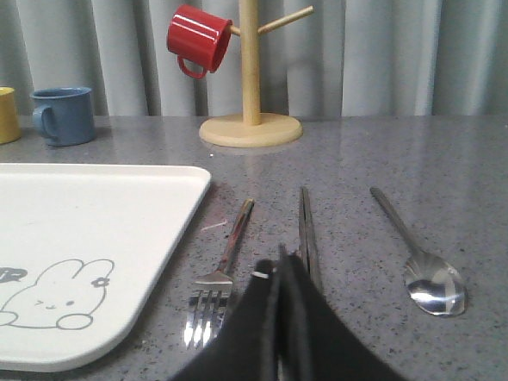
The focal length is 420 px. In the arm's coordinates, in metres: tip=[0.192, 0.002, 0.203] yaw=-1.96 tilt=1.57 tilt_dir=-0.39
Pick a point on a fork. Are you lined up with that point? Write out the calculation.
Fork: at (207, 305)
Spot straight below the gripper: below the picture
Gap right in the picture ≈ -0.050 m
Gap up in the picture ≈ 0.116 m
Picture right, in the arm's axes = (cos(yaw), sin(yaw)) = (cos(-1.96), sin(-1.96)) = (-0.379, -0.925)
Picture up, in the arm's axes = (-sin(yaw), cos(yaw)) = (0.925, -0.379)
Move = gap right * picture right + gap up * picture up = -0.050 * (-0.379, -0.925) + 0.116 * (0.925, -0.379) = (0.126, 0.002) m
Target = tip + move = (0.192, 0.002) + (0.126, 0.002) = (0.318, 0.004) m
Distance to move = sqrt(0.126^2 + 0.002^2) = 0.126 m
Lined up (within 0.02 m)? 0.126 >= 0.02, so no
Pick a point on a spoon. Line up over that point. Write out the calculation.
Spoon: at (435, 285)
Spot straight below the gripper: below the picture
Gap right in the picture ≈ 0.094 m
Gap up in the picture ≈ 0.135 m
Picture right, in the arm's axes = (cos(yaw), sin(yaw)) = (cos(-1.96), sin(-1.96)) = (-0.379, -0.925)
Picture up, in the arm's axes = (-sin(yaw), cos(yaw)) = (0.925, -0.379)
Move = gap right * picture right + gap up * picture up = 0.094 * (-0.379, -0.925) + 0.135 * (0.925, -0.379) = (0.089, -0.138) m
Target = tip + move = (0.192, 0.002) + (0.089, -0.138) = (0.281, -0.136) m
Distance to move = sqrt(0.089^2 + (-0.138)^2) = 0.164 m
Lined up before the move (within 0.02 m)? 0.164 >= 0.02, so no
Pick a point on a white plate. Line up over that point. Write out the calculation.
White plate: at (90, 232)
Spot straight below the gripper: below the picture
Gap right in the picture ≈ -0.158 m
Gap up in the picture ≈ 0.209 m
Picture right, in the arm's axes = (cos(yaw), sin(yaw)) = (cos(-1.96), sin(-1.96)) = (-0.379, -0.925)
Picture up, in the arm's axes = (-sin(yaw), cos(yaw)) = (0.925, -0.379)
Move = gap right * picture right + gap up * picture up = -0.158 * (-0.379, -0.925) + 0.209 * (0.925, -0.379) = (0.253, 0.067) m
Target = tip + move = (0.192, 0.002) + (0.253, 0.067) = (0.445, 0.069) m
Distance to move = sqrt(0.253^2 + 0.067^2) = 0.262 m
Lined up before the move (within 0.02 m)? 0.262 >= 0.02, so no
